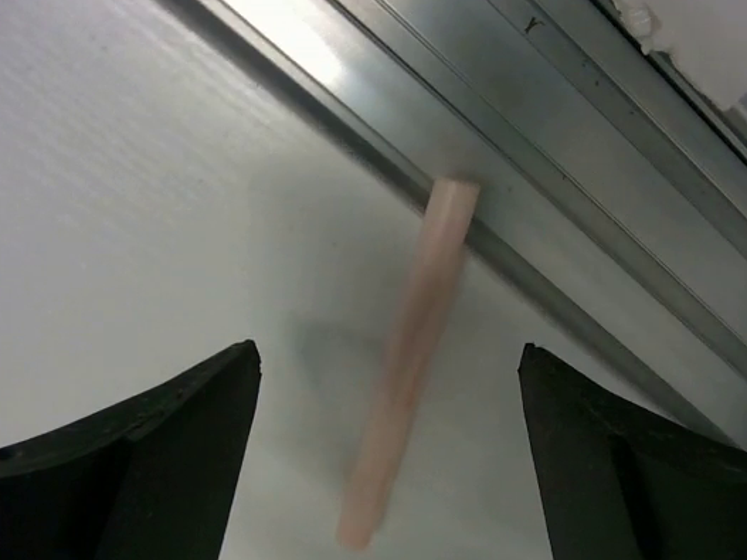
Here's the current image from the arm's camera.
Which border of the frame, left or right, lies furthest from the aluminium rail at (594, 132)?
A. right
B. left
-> B
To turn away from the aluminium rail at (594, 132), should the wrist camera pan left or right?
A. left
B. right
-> A
